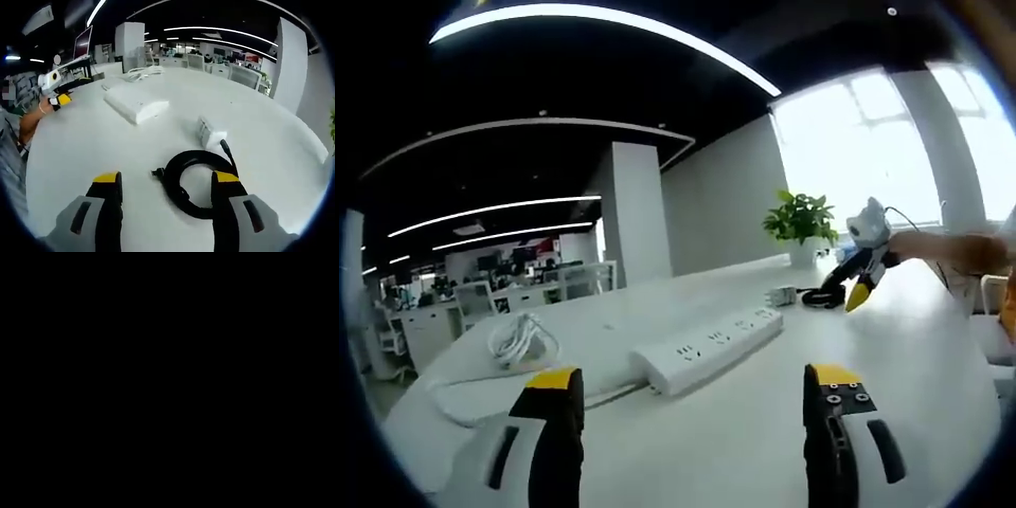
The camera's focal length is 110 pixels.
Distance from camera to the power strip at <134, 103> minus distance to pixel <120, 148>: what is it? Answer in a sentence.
Subtracting the depth of pixel <120, 148> from that of the power strip at <134, 103> gives 0.063 meters.
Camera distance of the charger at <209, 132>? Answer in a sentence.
From the lens, the charger at <209, 132> is about 0.149 meters away.
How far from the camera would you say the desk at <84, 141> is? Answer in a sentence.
In this image, the depth of the desk at <84, 141> is roughly 0.173 meters.
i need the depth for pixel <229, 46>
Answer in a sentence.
From where the picture was taken, pixel <229, 46> is about 3.376 meters away.
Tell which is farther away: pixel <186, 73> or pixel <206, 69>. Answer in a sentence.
Of pixel <186, 73> and pixel <206, 69>, the one with the larger depth is pixel <206, 69>.
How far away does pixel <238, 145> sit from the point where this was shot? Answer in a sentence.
Pixel <238, 145> appears at a camera distance of 0.190 meters.
